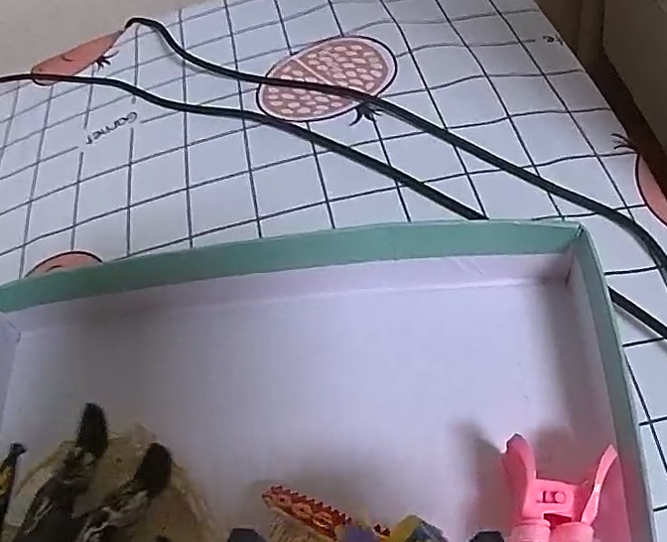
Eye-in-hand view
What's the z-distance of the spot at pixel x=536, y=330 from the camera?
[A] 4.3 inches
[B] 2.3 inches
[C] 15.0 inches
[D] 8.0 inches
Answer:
[D]
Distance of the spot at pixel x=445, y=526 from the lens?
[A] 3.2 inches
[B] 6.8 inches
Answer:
[B]
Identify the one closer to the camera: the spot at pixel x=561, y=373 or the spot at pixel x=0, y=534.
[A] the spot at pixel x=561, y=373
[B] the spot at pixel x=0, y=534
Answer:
[B]
